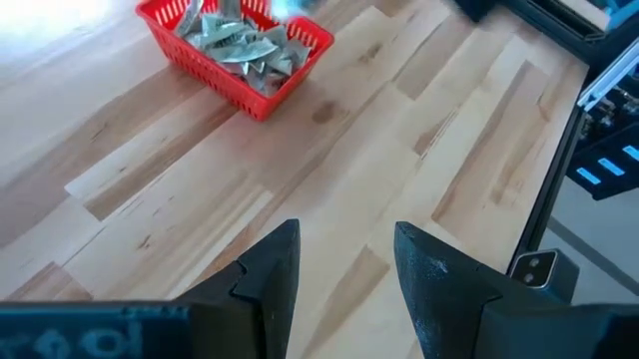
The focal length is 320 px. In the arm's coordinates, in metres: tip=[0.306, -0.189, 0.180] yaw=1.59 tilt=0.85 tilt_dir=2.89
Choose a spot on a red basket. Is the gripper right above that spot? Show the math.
Red basket: pixel (192, 58)
Where the gripper would land: (271, 299)
Gap right in the picture ≈ -0.092 m
Gap up in the picture ≈ 0.201 m
Picture right, in the arm's axes = (cos(yaw), sin(yaw)) = (cos(1.59), sin(1.59)) = (-0.019, 1.000)
Picture up, in the arm's axes = (-sin(yaw), cos(yaw)) = (-1.000, -0.019)
Move = gap right × picture right + gap up × picture up = -0.092 × (-0.019, 1.000) + 0.201 × (-1.000, -0.019) = (-0.199, -0.096) m
Goal = tip + move = (0.306, -0.189) + (-0.199, -0.096) = (0.107, -0.285) m
Distance to move = √((-0.199)² + (-0.096)²) = 0.221 m
Lined up (within 0.02 m)? 0.221 ≥ 0.02, so no
